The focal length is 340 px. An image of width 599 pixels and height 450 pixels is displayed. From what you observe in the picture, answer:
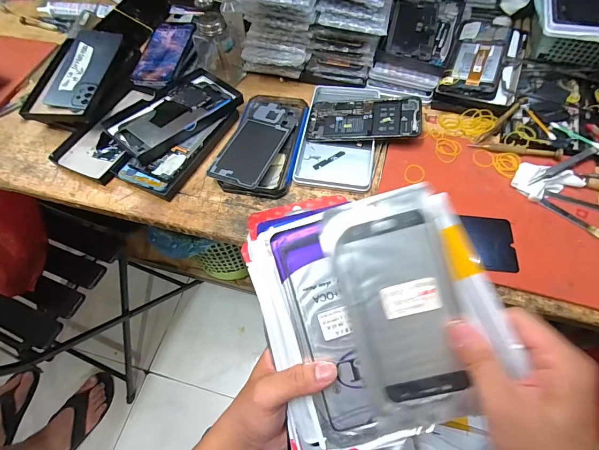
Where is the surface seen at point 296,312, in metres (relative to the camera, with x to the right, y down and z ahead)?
(-0.003, 0.075, 0.289)

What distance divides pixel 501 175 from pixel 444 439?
0.307 metres

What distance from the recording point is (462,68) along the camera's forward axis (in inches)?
18.98

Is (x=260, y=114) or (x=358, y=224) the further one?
(x=260, y=114)

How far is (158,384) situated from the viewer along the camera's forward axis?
0.972m

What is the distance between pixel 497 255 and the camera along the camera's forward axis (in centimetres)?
37.6

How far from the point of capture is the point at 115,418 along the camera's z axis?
36.46 inches

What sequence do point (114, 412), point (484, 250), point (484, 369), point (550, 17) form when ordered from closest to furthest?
point (484, 369)
point (484, 250)
point (550, 17)
point (114, 412)

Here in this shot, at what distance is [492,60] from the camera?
479 mm

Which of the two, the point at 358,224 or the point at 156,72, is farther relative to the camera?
the point at 156,72

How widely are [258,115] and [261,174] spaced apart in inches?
4.43

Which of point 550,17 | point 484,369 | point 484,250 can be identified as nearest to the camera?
point 484,369

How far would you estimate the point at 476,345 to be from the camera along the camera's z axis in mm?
256

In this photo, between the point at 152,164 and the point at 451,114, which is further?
the point at 451,114

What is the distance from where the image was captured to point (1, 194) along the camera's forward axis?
0.575m

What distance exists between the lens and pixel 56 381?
39.36 inches

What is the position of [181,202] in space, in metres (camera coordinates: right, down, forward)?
(-0.153, -0.029, 0.436)

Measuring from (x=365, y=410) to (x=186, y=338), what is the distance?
35.45 inches

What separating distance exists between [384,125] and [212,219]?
26.0 centimetres

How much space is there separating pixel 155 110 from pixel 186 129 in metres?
0.073

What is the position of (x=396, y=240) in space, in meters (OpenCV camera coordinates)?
(0.081, 0.013, 0.282)

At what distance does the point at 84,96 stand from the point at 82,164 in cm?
10.7

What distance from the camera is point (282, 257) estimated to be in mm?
291
